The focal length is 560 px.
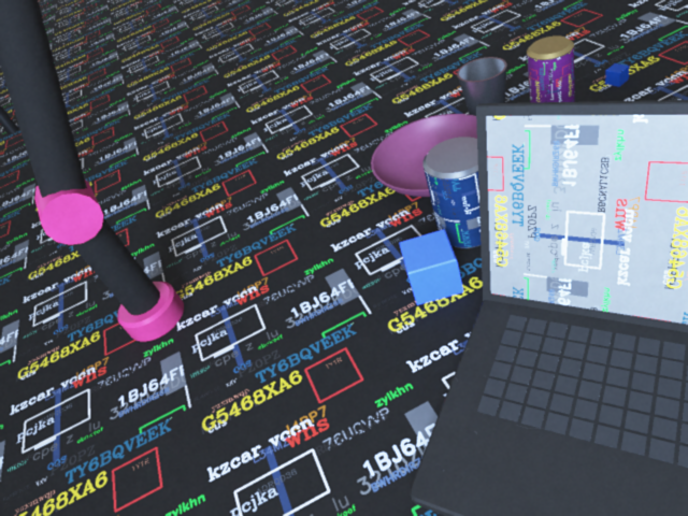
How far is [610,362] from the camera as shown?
1.590ft

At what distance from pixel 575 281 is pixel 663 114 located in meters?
0.164

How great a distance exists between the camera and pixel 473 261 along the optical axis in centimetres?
63.3

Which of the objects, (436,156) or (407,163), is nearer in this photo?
(436,156)

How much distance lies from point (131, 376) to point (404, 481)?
35.9 cm

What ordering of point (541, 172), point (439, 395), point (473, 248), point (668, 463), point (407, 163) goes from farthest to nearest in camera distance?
point (407, 163), point (473, 248), point (439, 395), point (541, 172), point (668, 463)

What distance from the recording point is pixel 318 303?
656mm

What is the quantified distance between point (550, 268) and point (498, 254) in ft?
0.164

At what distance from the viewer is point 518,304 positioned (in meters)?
0.557

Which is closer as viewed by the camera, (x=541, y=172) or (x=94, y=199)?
(x=541, y=172)

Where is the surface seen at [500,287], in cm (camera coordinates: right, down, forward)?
(15.7, 3.0, 55.7)

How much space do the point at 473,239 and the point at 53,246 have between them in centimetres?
70.3

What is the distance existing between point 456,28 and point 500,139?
0.702 metres

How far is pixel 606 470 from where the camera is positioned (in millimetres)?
423

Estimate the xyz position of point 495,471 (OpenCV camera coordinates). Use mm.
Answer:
(121, 172, 446)

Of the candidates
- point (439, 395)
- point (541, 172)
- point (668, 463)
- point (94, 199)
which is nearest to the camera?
point (668, 463)

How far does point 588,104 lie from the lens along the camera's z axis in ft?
1.437

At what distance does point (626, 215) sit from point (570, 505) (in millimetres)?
235

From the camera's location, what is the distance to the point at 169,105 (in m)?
1.232

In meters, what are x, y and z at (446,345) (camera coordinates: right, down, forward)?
(0.104, 0.089, 0.562)

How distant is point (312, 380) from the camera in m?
0.579

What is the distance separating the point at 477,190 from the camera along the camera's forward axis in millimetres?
592

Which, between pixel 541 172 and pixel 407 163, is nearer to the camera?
pixel 541 172
